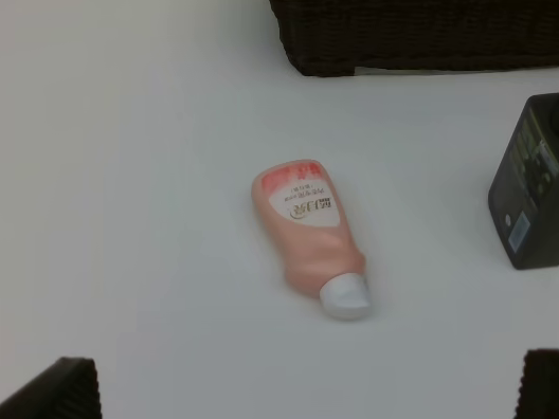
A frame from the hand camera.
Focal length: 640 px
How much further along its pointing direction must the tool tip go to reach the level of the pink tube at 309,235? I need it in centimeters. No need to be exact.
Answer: 26 cm
